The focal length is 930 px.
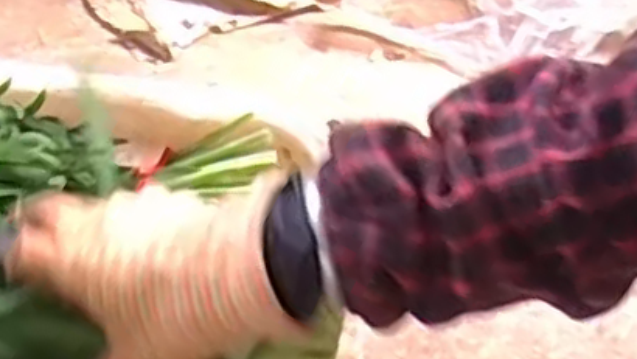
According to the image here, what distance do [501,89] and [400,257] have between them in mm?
84

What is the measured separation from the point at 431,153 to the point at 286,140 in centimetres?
22.3

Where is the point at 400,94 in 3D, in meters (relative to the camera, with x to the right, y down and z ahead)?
(0.094, -0.102, 1.125)

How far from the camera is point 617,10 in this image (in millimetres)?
1135

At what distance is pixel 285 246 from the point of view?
0.38 m

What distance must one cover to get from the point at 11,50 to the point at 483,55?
0.56 metres

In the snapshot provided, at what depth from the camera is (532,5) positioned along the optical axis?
1131 millimetres

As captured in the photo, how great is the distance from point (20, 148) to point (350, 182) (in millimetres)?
262

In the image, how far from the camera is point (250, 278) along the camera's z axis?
14.83 inches

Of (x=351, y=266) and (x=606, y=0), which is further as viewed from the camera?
(x=606, y=0)

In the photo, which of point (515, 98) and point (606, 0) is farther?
point (606, 0)

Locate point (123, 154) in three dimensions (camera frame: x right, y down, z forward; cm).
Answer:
(-12.8, -1.6, 60.3)

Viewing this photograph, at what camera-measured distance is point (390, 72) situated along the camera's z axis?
1128mm

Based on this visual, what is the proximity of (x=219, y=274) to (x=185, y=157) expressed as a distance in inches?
8.10

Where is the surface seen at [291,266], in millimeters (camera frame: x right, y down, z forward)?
(-12, 35, 378)

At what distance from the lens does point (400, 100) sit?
3.685 feet

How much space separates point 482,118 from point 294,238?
9.0 centimetres

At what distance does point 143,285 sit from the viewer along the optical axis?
390mm

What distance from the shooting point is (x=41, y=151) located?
1.780 ft

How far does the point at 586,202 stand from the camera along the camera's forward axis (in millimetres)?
348
